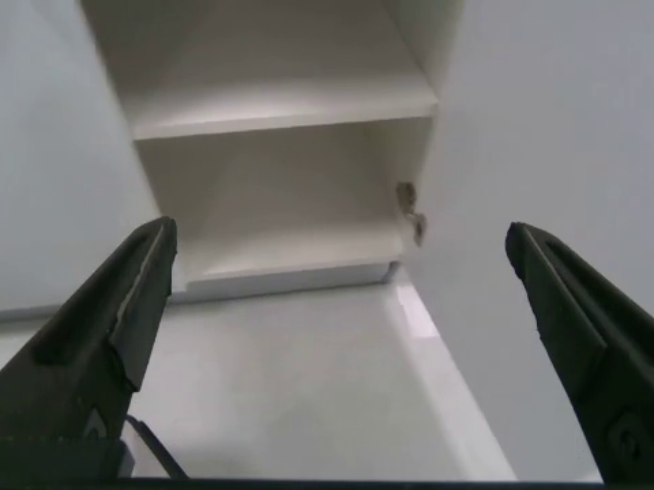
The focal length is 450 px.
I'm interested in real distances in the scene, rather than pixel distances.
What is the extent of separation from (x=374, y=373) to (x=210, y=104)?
49.4 cm

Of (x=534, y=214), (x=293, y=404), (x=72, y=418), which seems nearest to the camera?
(x=72, y=418)

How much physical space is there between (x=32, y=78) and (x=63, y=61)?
0.04 m

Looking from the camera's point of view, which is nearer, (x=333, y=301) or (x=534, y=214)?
(x=534, y=214)

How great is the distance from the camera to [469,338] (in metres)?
0.61

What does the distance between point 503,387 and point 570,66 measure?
378mm

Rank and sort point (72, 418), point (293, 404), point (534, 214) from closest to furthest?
point (72, 418)
point (534, 214)
point (293, 404)

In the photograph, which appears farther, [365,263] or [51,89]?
[365,263]

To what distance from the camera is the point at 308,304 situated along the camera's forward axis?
0.83 meters

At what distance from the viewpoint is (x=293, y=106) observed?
0.57 m

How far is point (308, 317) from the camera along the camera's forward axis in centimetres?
81.7

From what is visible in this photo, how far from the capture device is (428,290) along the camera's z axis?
0.70 metres

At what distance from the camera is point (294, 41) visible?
0.67 meters

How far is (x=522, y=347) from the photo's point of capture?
0.50 meters

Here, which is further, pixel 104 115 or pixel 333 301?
pixel 333 301

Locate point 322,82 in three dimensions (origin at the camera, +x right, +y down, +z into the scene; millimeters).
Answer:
(-6, -219, 601)

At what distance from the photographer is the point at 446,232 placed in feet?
2.01

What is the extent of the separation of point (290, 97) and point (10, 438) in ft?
1.85

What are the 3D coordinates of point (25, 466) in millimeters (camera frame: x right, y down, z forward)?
(-39, 29, 57)

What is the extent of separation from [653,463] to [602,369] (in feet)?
0.06

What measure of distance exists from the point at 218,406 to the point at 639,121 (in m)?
0.67

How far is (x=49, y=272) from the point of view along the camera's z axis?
68.0 cm

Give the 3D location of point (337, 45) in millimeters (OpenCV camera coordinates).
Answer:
(15, -295, 660)
